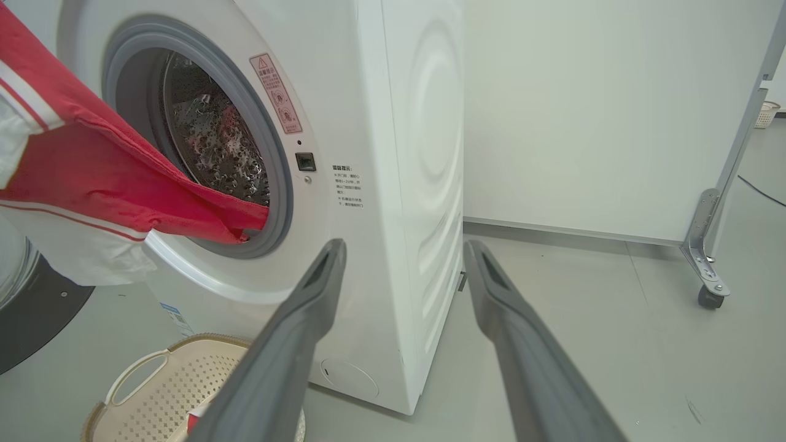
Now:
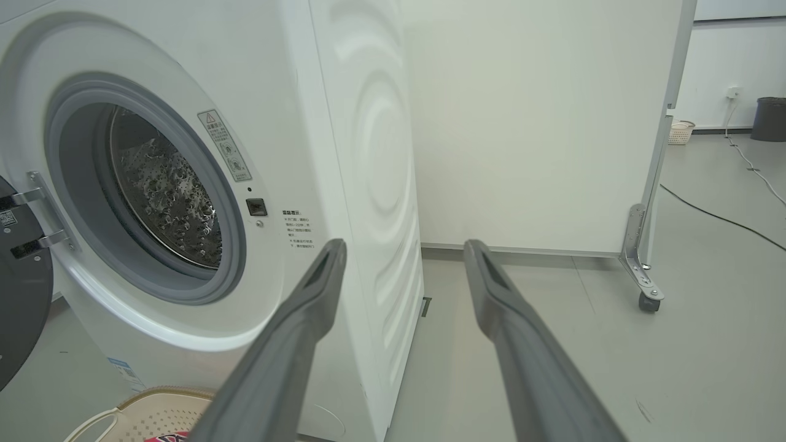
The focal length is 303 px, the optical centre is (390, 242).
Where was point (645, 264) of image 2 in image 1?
[709, 256]
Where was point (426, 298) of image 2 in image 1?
[463, 273]
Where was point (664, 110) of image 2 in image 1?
[758, 82]
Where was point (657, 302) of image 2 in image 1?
[720, 298]
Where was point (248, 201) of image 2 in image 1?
[297, 155]
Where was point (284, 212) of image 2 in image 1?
[334, 167]
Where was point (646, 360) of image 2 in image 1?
[700, 359]
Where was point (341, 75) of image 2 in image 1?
[401, 19]
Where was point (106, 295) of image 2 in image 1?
[160, 244]
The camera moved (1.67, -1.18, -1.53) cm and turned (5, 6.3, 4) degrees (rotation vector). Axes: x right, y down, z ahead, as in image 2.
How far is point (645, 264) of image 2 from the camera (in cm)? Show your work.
In image 1: (709, 256)
Lens distortion: too large to triangulate
Depth by eye ≈ 85.1 cm
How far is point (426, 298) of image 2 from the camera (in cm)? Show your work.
In image 1: (463, 273)
Lens distortion: small
Corrected for the turn = (463, 273) rotated by (-5, -6.3, -4) degrees = (432, 295)
Shift in x = 432 - 426 = 6 px, too small to triangulate
Depth by eye ≈ 87.7 cm
